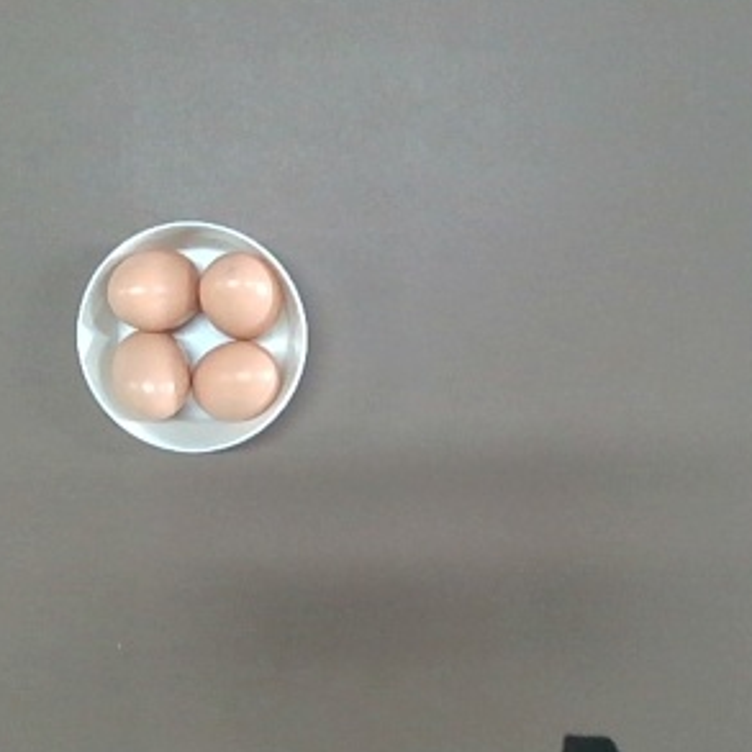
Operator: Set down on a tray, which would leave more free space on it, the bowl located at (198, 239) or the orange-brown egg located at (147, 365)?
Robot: The orange-brown egg.
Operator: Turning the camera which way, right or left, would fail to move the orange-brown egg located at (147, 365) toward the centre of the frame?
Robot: Right.
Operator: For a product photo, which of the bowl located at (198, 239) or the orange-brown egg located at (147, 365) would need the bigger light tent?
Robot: The bowl.
